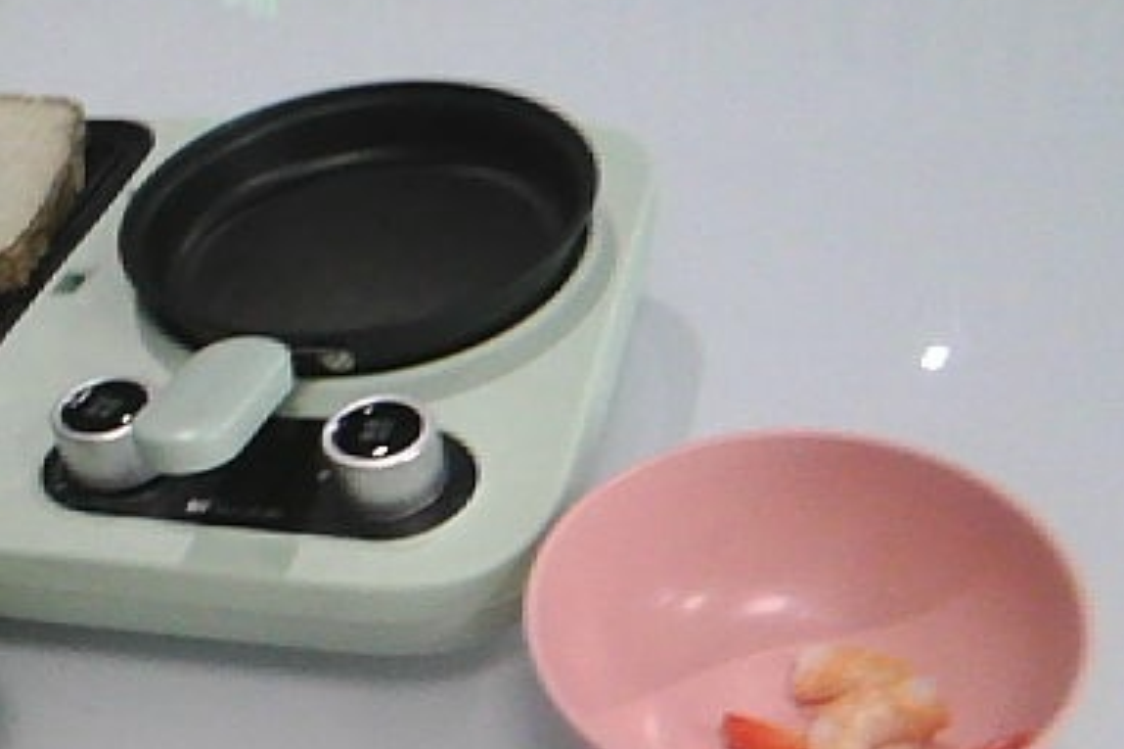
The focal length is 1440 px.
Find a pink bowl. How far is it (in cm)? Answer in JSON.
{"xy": [743, 550], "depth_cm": 40.4}
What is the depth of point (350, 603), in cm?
38.8
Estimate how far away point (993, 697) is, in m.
0.362
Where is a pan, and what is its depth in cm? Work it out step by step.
Pixel: (377, 227)
Edges: (130, 276), (597, 182)
Span in the image = sqrt((597 - 130)^2 + (276 - 182)^2) = 476 px
Physical span: about 15.7 cm
Depth = focal length * physical span / span in the image = 1440 * 15.7 / 476 = 47.5 cm
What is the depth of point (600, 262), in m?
0.472
